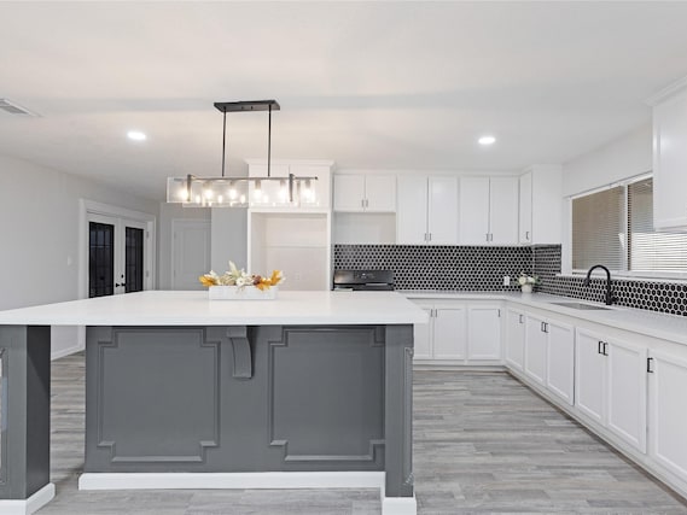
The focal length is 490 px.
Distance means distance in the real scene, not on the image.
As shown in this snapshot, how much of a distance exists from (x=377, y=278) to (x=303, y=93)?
299cm

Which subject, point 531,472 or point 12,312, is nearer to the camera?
point 12,312

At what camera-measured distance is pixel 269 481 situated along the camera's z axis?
265cm

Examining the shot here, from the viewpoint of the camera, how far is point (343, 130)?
3.95m

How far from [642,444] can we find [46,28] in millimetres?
3781

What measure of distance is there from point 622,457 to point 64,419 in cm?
390

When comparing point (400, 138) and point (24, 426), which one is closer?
point (24, 426)

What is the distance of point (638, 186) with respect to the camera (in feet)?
13.2

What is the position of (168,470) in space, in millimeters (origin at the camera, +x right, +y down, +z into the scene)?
(-946, 1157, 2692)

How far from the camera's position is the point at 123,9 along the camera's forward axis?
84.9 inches

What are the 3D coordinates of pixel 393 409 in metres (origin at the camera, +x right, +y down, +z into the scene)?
(0.24, 0.75, 2.42)

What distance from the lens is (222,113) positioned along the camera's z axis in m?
3.58

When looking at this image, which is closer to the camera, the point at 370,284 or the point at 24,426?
the point at 24,426

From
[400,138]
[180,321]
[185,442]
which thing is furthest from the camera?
[400,138]

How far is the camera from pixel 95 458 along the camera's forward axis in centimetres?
269

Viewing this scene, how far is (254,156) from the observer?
4.87 metres

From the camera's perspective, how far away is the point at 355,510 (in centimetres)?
240

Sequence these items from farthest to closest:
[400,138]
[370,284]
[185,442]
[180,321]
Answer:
[370,284] → [400,138] → [185,442] → [180,321]

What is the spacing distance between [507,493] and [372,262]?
370cm

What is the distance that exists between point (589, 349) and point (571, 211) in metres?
2.24

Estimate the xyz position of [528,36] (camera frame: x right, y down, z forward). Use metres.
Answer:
(0.88, -1.06, 2.33)

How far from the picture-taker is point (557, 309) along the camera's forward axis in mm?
3923

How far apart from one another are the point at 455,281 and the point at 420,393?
192 centimetres
